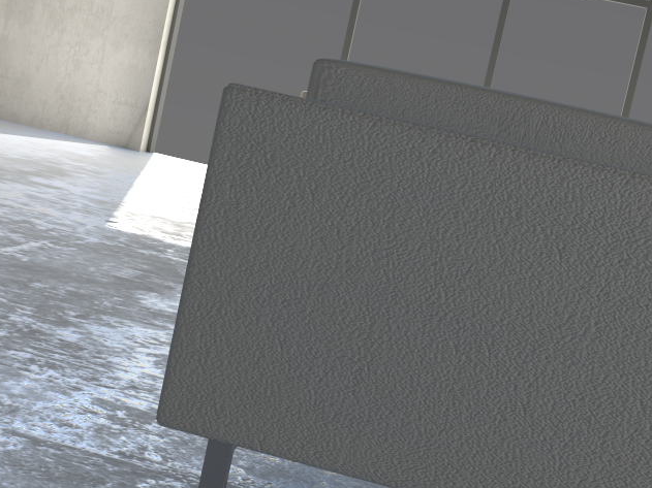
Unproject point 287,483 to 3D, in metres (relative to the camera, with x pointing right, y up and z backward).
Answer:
(-0.06, -0.38, -1.47)

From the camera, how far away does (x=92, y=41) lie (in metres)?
6.61

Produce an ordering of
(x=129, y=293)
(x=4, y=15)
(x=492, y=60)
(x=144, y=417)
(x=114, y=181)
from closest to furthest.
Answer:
(x=144, y=417), (x=129, y=293), (x=114, y=181), (x=492, y=60), (x=4, y=15)

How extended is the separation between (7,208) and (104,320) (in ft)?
4.38

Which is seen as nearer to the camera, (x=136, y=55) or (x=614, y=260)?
(x=614, y=260)

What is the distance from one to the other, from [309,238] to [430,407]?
248 millimetres

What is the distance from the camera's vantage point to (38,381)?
5.57 feet

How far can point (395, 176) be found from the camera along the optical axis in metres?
1.08

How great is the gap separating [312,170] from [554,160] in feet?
0.94

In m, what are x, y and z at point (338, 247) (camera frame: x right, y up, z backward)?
(0.02, 0.00, -1.10)

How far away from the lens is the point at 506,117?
1.11 m

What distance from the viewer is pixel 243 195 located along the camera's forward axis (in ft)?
3.67

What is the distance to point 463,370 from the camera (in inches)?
42.8

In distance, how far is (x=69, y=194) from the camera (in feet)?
13.0

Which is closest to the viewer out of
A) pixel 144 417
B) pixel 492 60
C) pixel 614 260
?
pixel 614 260

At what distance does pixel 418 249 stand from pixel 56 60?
240 inches

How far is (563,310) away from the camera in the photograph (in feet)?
3.47

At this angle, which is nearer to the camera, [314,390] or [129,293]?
[314,390]

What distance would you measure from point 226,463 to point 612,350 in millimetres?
497

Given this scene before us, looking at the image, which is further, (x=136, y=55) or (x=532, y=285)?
(x=136, y=55)

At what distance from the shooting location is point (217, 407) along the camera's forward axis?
1153 mm

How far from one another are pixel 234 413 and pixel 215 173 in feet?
0.97

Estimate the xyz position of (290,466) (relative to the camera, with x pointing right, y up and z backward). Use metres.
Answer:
(-0.06, -0.37, -1.54)
